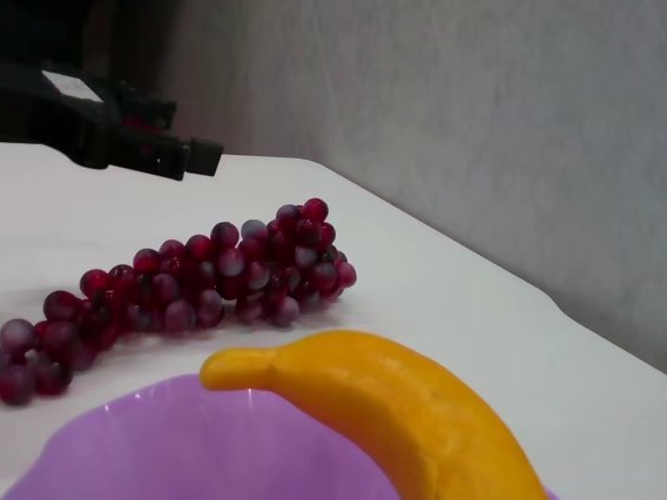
**Question:** How far does the camera sit from the plate seen at 141,470?
**Answer:** approx. 298 millimetres

**Question:** Give me the range from the camera to the spot at pixel 73,335.
**Answer:** approx. 384 millimetres

**Question:** Need depth of the spot at pixel 6,213 from the camera.
**Answer:** approx. 579 millimetres

**Question:** Compare the depth of the spot at pixel 652,143 and the spot at pixel 251,312; which is closer to the camera?
**Answer:** the spot at pixel 251,312

**Question:** distance camera the spot at pixel 145,323
**Answer:** approx. 441 millimetres

**Question:** Let me know the depth of the spot at pixel 529,331.
**Answer:** approx. 596 millimetres

